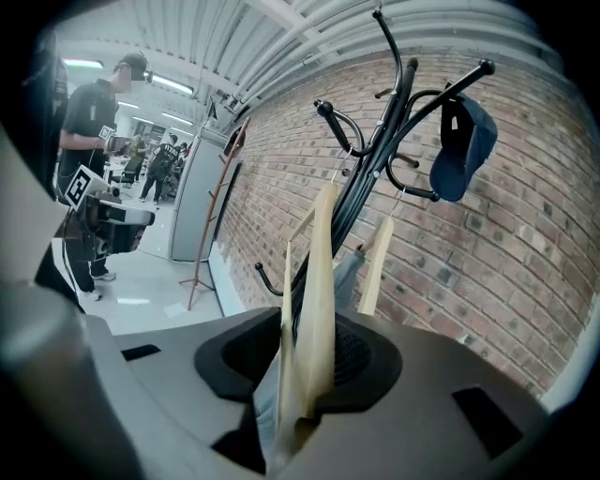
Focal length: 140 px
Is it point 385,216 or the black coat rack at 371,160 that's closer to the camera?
black coat rack at 371,160
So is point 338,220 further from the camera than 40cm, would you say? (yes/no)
no
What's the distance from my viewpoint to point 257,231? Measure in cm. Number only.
102.0
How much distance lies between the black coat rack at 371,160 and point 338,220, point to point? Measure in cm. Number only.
12.0
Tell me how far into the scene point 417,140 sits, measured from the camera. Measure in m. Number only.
0.370
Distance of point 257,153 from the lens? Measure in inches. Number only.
50.9
